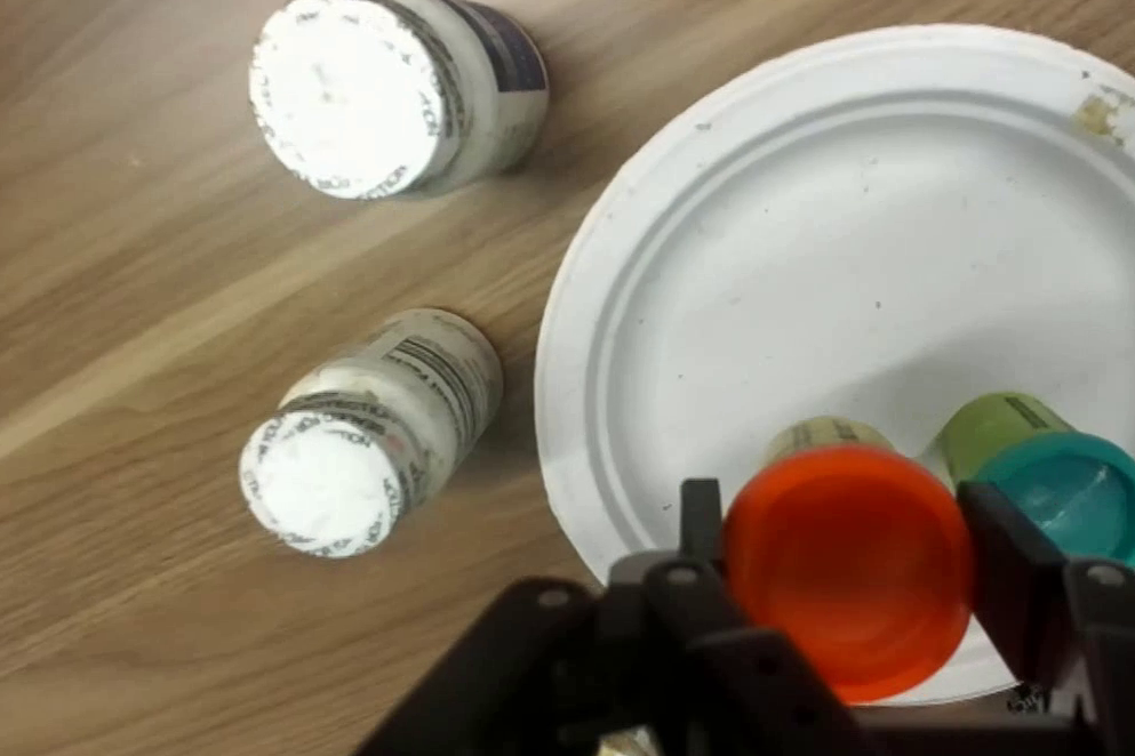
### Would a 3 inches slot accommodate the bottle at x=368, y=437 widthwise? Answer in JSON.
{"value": true}

